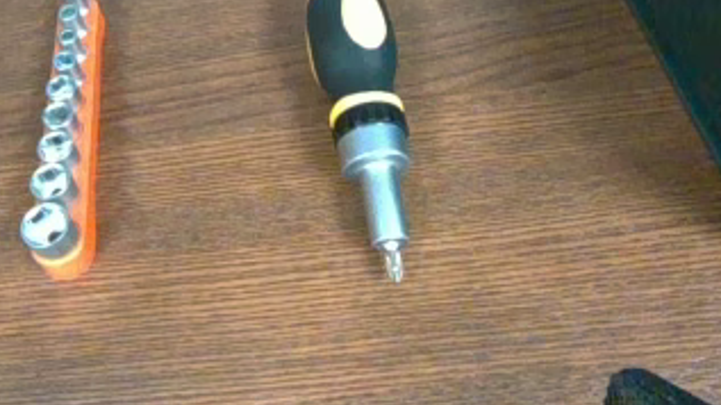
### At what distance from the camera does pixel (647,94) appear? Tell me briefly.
267 mm.

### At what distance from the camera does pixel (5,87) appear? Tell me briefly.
272 mm.

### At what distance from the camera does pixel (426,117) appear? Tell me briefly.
264 mm.

